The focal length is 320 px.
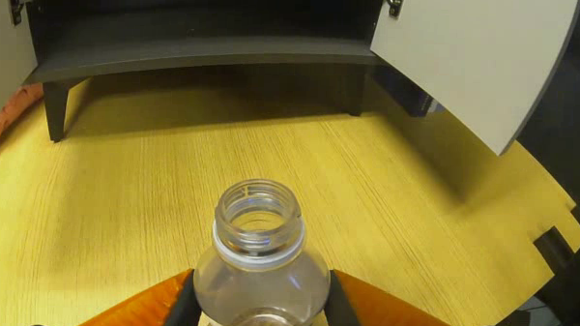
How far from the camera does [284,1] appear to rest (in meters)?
0.547

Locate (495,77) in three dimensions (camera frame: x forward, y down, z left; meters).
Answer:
(0.233, -0.086, -0.195)

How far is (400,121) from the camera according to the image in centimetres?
49.9

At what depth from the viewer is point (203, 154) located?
0.378 meters

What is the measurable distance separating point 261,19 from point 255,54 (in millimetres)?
150

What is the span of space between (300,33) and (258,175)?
0.238 metres

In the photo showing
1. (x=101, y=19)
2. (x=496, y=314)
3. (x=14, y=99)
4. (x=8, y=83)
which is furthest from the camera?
(x=101, y=19)

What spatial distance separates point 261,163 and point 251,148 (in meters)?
0.032

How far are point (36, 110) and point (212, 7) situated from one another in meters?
0.377

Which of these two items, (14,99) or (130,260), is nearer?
(130,260)

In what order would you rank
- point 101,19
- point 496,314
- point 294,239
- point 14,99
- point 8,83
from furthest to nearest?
point 101,19, point 14,99, point 496,314, point 8,83, point 294,239

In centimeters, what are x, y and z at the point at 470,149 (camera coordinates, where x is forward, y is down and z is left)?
(46.9, -2.3, -31.2)

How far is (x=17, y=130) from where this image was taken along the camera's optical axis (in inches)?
13.70

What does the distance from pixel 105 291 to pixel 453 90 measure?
410mm

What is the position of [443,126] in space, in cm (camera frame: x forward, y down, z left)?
(50.9, -7.2, -27.9)

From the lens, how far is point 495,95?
9.38 inches

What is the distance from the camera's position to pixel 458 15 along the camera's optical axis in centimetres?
25.0

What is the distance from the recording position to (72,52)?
0.296 meters

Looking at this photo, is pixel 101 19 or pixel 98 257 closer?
pixel 98 257

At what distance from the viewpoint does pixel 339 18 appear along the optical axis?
0.488 meters

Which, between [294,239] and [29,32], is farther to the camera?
[29,32]

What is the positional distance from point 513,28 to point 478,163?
30.3 centimetres

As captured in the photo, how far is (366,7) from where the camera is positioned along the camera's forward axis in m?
0.403
